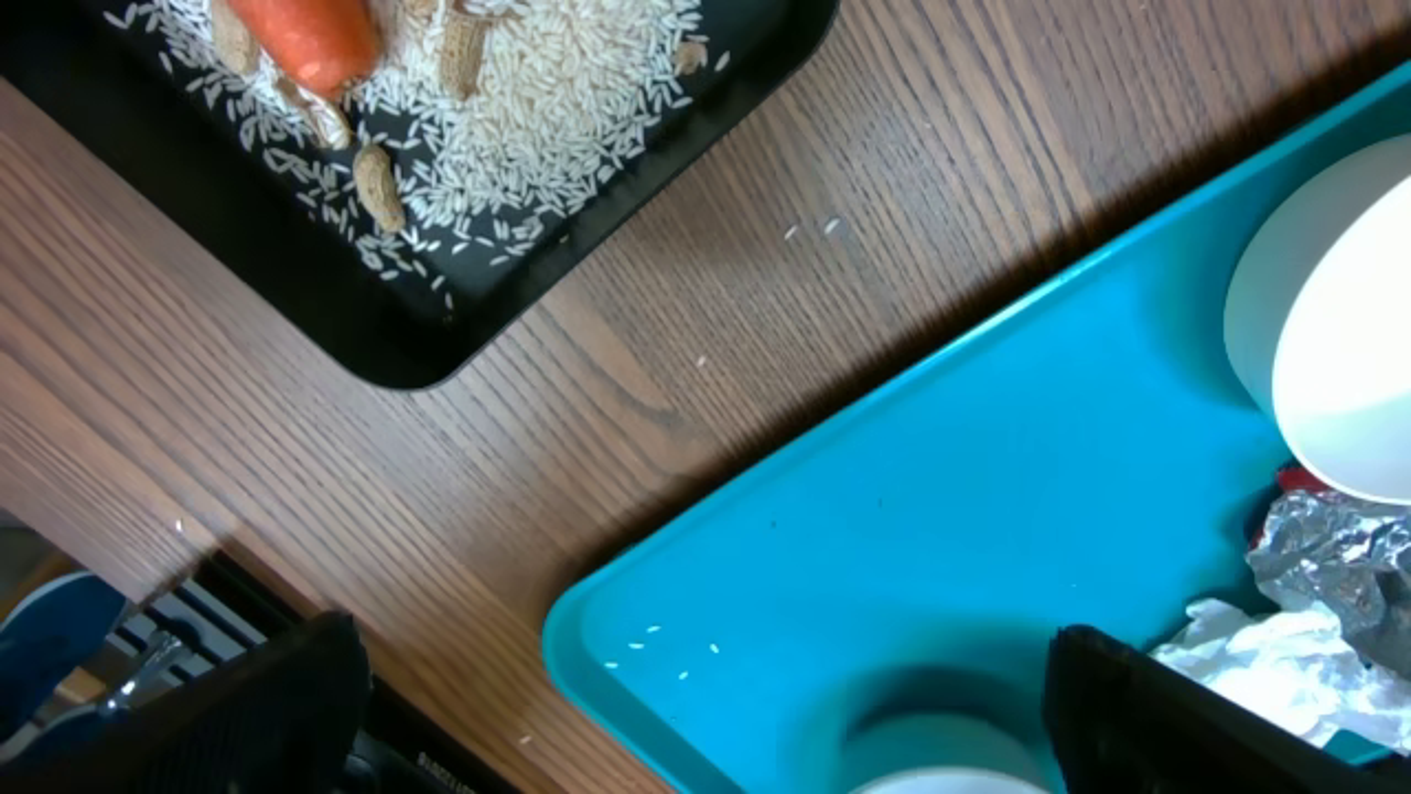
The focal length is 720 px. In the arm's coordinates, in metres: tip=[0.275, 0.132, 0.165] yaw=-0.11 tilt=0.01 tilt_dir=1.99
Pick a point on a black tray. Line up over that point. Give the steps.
Black tray: pixel (76, 67)
Spot straight below the gripper: (709, 280)
Error right in the picture: about -0.196 m
Error up in the picture: about 0.068 m
Picture right, in the arm's axes = (cos(yaw), sin(yaw)) = (cos(-0.11), sin(-0.11)) = (0.994, -0.110)
Picture up, in the arm's axes = (-sin(yaw), cos(yaw)) = (0.110, 0.994)
Move = error right * picture right + error up * picture up = -0.196 * (0.994, -0.110) + 0.068 * (0.110, 0.994) = (-0.187, 0.089) m
New position = tip + move = (0.275, 0.132) + (-0.187, 0.089) = (0.088, 0.221) m
Distance to move = sqrt((-0.187)^2 + 0.089^2) = 0.207 m
Lined up before the move (within 0.02 m)? 0.207 >= 0.02, so no
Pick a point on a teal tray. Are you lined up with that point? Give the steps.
Teal tray: pixel (1017, 499)
Spot straight below the gripper: (709, 280)
Error right in the picture: about 0.124 m
Error up in the picture: about -0.087 m
Picture right, in the arm's axes = (cos(yaw), sin(yaw)) = (cos(-0.11), sin(-0.11)) = (0.994, -0.110)
Picture up, in the arm's axes = (-sin(yaw), cos(yaw)) = (0.110, 0.994)
Move = error right * picture right + error up * picture up = 0.124 * (0.994, -0.110) + (-0.087) * (0.110, 0.994) = (0.114, -0.100) m
New position = tip + move = (0.275, 0.132) + (0.114, -0.100) = (0.389, 0.032) m
Distance to move = sqrt(0.114^2 + (-0.100)^2) = 0.152 m
Lined up (within 0.02 m)? 0.152 >= 0.02, so no
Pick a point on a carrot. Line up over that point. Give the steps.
Carrot: pixel (316, 34)
Spot straight below the gripper: (709, 280)
Error right in the picture: about -0.104 m
Error up in the picture: about 0.077 m
Picture right, in the arm's axes = (cos(yaw), sin(yaw)) = (cos(-0.11), sin(-0.11)) = (0.994, -0.110)
Picture up, in the arm's axes = (-sin(yaw), cos(yaw)) = (0.110, 0.994)
Move = error right * picture right + error up * picture up = -0.104 * (0.994, -0.110) + 0.077 * (0.110, 0.994) = (-0.095, 0.088) m
New position = tip + move = (0.275, 0.132) + (-0.095, 0.088) = (0.180, 0.220) m
Distance to move = sqrt((-0.095)^2 + 0.088^2) = 0.129 m
Lined up before the move (within 0.02 m)? 0.129 >= 0.02, so no
